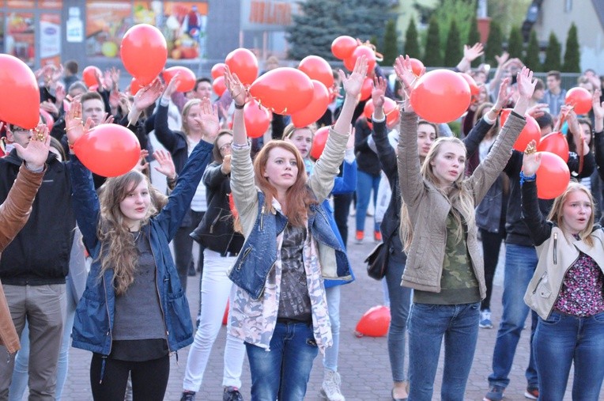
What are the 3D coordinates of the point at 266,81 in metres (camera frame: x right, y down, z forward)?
(-0.21, -0.71, 9.10)

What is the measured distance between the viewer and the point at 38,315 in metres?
8.78

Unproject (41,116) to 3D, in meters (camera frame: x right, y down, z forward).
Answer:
(-1.89, -0.61, 11.07)

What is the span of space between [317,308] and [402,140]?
108 centimetres

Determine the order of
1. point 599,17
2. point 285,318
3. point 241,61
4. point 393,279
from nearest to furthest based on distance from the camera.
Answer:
1. point 285,318
2. point 393,279
3. point 241,61
4. point 599,17

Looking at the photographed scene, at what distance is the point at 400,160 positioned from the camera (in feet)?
28.2

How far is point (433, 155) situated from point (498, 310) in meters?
7.29

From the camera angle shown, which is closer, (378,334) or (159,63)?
(159,63)

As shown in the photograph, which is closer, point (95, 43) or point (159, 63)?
point (159, 63)

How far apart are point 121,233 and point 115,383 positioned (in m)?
0.80

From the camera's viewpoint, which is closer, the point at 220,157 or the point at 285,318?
the point at 285,318

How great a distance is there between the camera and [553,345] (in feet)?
29.6

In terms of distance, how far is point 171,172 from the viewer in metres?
9.25

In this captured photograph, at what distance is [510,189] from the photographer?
1291 centimetres

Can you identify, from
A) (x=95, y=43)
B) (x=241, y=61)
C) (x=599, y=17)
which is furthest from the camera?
(x=599, y=17)

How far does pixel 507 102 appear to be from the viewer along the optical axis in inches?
390

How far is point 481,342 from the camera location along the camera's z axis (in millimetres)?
14022

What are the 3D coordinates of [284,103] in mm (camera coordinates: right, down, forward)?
(-107, -586, 9217)

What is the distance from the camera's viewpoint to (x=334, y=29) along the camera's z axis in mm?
51880

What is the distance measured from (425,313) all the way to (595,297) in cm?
110

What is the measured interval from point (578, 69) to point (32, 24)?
17.2 meters

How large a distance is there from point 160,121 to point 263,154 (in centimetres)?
475

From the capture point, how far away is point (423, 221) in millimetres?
8688
